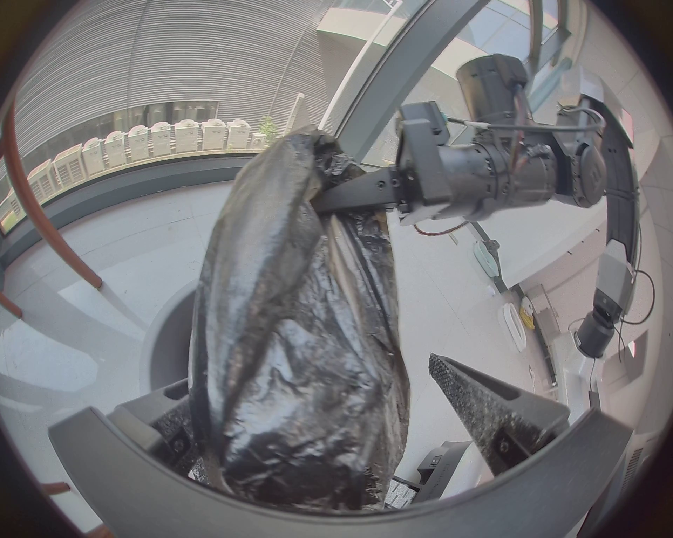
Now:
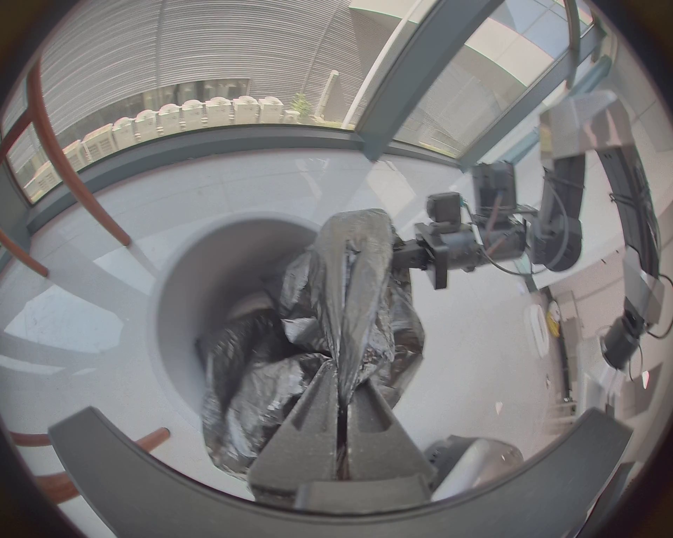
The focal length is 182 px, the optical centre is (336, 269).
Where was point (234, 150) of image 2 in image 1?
[204, 181]
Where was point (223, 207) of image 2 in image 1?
[195, 243]
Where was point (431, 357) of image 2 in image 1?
[415, 371]
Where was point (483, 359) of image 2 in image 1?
[465, 363]
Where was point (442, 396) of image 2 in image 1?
[431, 405]
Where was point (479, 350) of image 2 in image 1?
[460, 355]
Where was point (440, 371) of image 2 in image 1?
[426, 382]
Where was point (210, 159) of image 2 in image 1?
[179, 191]
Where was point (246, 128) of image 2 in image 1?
[215, 157]
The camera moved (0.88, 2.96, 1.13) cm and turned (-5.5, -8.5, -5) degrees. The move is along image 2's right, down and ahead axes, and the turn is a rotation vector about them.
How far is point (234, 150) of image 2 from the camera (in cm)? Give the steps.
Match in image 1: (204, 181)
Lens distortion: too large to triangulate
Depth ≈ 49.2 cm
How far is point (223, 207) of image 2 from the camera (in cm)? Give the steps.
Match in image 1: (195, 243)
Lens distortion: too large to triangulate
Depth ≈ 40.9 cm
